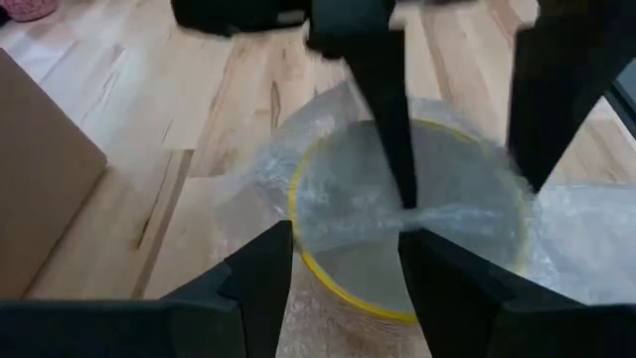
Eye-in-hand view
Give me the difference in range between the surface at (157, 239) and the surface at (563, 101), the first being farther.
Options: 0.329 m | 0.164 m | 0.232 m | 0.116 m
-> 0.116 m
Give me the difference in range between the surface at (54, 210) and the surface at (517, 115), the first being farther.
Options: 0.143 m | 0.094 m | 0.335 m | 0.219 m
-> 0.094 m
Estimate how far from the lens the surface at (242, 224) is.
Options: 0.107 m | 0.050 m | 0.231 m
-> 0.231 m
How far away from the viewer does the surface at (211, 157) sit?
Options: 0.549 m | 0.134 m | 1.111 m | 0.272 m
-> 0.272 m
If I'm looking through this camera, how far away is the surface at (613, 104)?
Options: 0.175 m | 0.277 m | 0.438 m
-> 0.277 m
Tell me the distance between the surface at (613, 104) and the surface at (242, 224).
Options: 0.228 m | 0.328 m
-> 0.328 m
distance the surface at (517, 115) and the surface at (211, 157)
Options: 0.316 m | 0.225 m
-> 0.225 m
